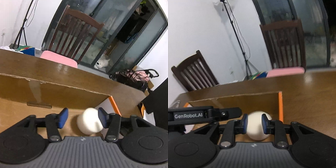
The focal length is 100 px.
- Which is the closer of the two, the light stand at <240, 42> or the brown wooden table at <318, 103>?
- The brown wooden table
- What's the 3D distance the light stand at <240, 42> to the brown wooden table at <318, 103> (inches)? Roughly is fine.
- 61 in
- What is the distance between the camera and the spot at <187, 66> (inches)? Roughly is fine.
- 29 in
- what is distance of the spot at <274, 151> to the camera
Report lengths in inches. Roughly is fine.
- 2 in
- What distance separates the spot at <242, 91> from the spot at <185, 88> (inches)? Roughly is fine.
- 27 in
- the spot at <287, 93> further from lens than the spot at <202, 150>
Yes or no?
- Yes
- how far away is the spot at <202, 150> from the spot at <271, 106>
Report lengths in inches. Roughly is fine.
- 7 in
- How far is the spot at <274, 151> from the spot at <187, 66> (inches)? Roughly is fine.
- 37 in
